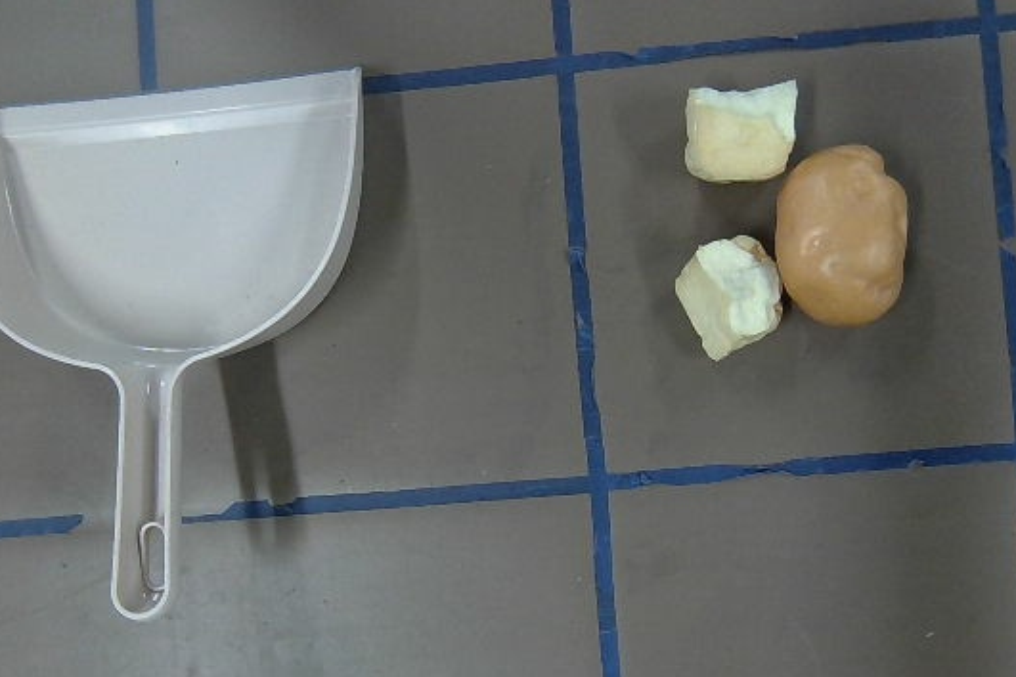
The way the white dustpan must go, vertically in the frame, to land at the handle is down.
To reach the horizontal middle of the picture, the handle must slide right.
